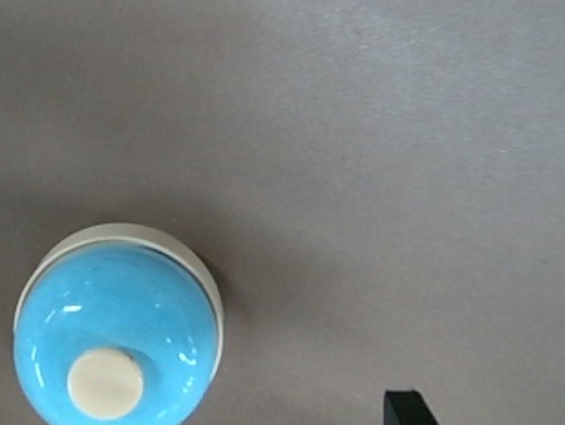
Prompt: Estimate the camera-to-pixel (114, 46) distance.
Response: The camera is 205 mm from pixel (114, 46).

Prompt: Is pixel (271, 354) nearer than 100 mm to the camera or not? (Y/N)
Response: N

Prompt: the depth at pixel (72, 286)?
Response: Pixel (72, 286) sits about 190 mm away.

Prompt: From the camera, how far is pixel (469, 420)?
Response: About 243 mm.

